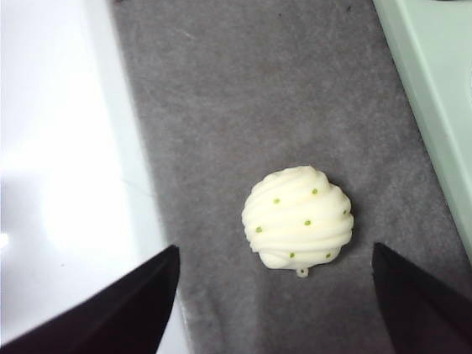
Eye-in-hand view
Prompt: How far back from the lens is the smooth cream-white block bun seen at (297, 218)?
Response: 0.185 m

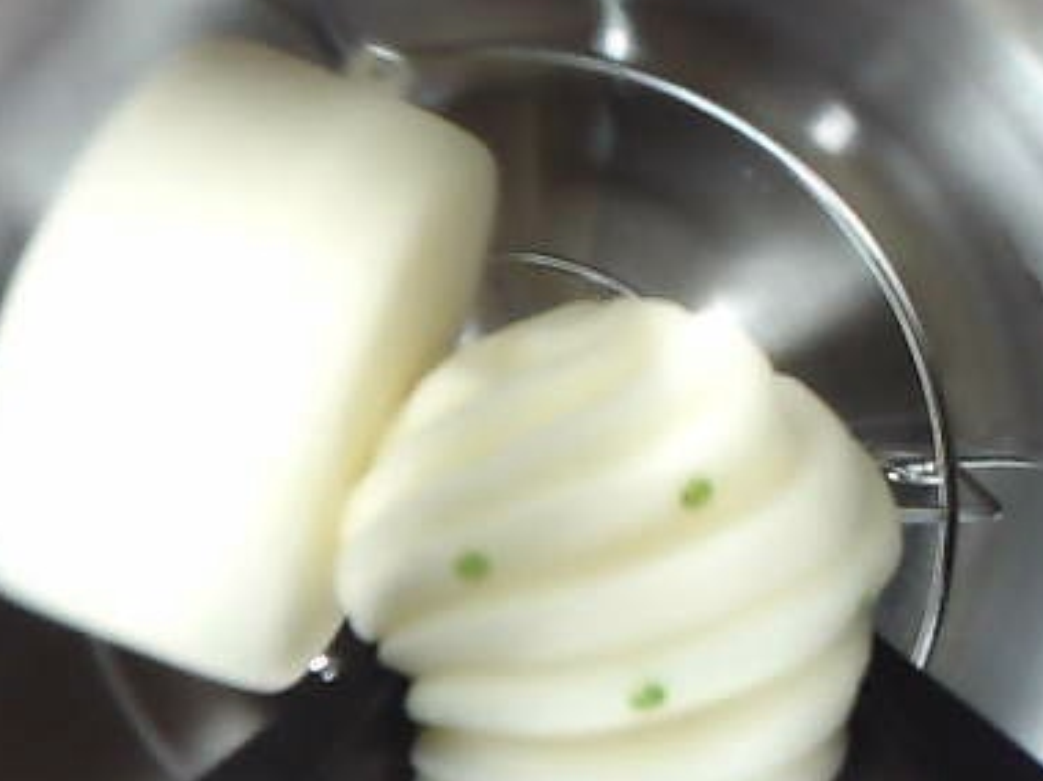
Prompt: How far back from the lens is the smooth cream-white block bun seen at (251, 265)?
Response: 0.112 m

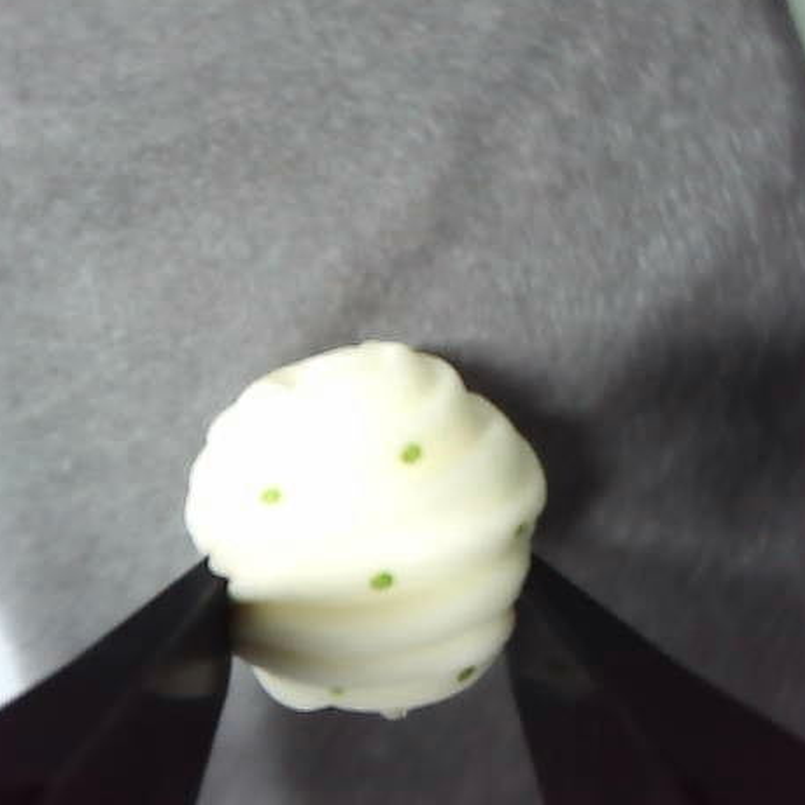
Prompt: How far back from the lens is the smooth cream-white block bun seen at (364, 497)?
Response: 0.096 m

